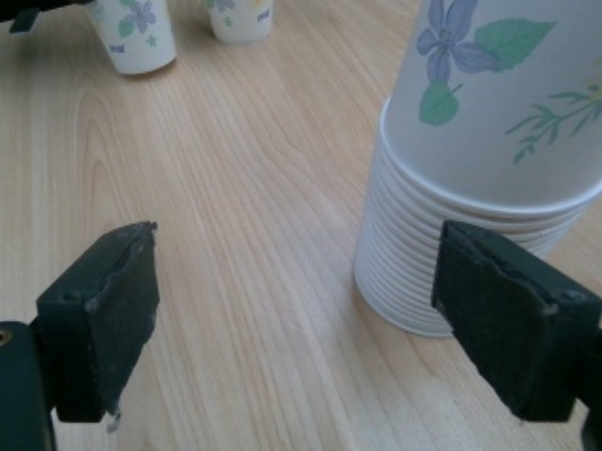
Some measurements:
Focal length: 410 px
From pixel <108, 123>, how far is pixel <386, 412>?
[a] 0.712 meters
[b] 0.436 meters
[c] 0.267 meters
[c] 0.267 meters
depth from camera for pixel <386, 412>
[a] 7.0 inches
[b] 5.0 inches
[a] 7.0 inches
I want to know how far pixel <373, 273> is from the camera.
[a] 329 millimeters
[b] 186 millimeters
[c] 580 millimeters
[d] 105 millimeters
[b] 186 millimeters
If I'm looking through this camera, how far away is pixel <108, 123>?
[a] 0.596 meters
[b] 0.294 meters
[b] 0.294 meters
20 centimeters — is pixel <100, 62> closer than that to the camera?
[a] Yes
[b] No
[b] No
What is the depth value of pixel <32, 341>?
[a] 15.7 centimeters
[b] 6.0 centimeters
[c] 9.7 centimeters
[b] 6.0 centimeters
